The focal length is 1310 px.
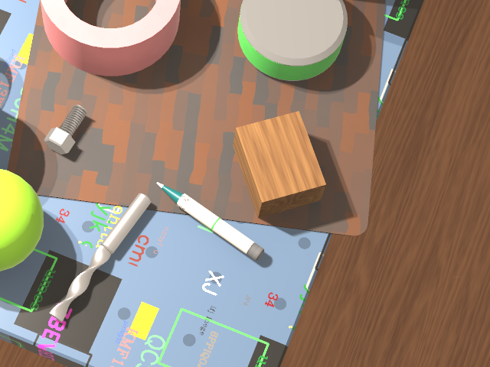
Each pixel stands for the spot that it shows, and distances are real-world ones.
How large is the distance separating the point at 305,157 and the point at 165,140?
113 mm

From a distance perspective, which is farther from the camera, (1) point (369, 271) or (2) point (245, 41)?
(1) point (369, 271)

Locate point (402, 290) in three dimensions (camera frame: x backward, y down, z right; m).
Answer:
(-1.633, 0.133, 0.196)

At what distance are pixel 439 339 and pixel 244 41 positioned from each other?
2.304 feet

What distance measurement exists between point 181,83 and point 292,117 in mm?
99

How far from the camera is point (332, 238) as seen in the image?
1652mm

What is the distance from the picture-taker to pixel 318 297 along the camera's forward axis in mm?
1621

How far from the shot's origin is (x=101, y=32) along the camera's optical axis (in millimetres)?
992

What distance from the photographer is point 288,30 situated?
3.347 feet

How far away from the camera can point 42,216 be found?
945mm

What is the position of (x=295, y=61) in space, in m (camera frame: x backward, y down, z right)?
(-1.012, -0.094, 0.039)

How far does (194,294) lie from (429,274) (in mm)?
723

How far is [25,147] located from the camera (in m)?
1.00

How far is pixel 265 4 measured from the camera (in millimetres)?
1027

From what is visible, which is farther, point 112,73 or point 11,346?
point 11,346

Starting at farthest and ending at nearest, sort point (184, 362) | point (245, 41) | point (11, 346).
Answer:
1. point (11, 346)
2. point (245, 41)
3. point (184, 362)

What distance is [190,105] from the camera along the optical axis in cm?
102.9
